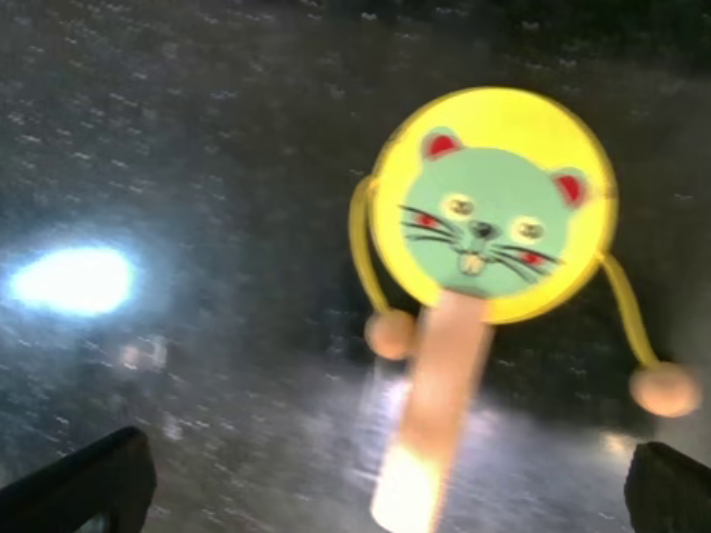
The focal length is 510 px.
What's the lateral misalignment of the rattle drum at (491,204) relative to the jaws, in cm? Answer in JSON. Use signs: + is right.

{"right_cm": 1.8}

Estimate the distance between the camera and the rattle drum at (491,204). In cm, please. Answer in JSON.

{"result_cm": 10.2}

